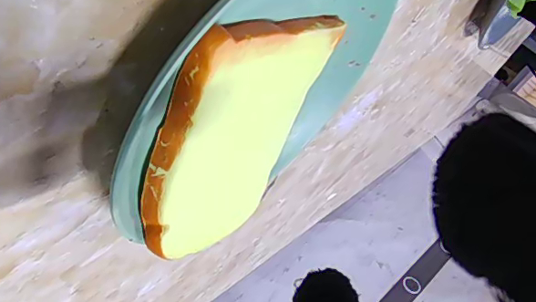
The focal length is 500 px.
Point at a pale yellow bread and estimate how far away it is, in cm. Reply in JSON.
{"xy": [257, 59], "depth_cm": 20.4}
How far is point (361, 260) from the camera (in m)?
0.75
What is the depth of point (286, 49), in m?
0.22
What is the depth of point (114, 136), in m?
0.20
